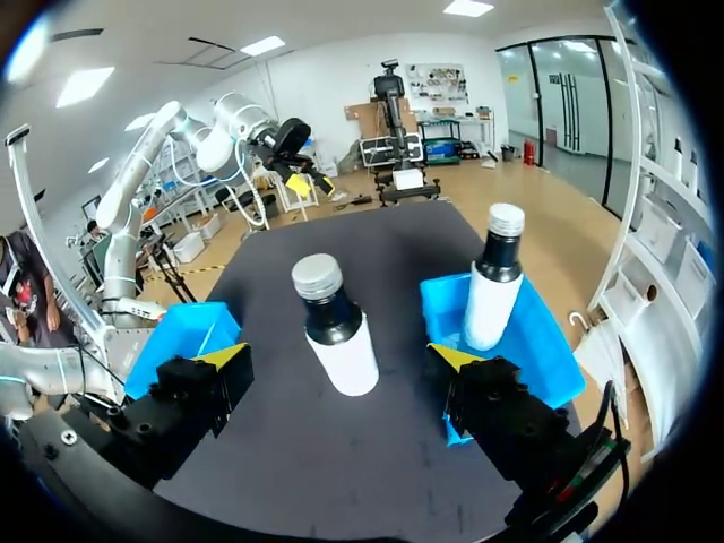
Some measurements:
* **closer one (the standing bottle located at (x=336, y=344), the spot at pixel (x=480, y=201)):** the standing bottle located at (x=336, y=344)
* **the spot at pixel (x=367, y=447) depth value:** 226 millimeters
* **depth of the spot at pixel (x=439, y=236):** 541 millimeters
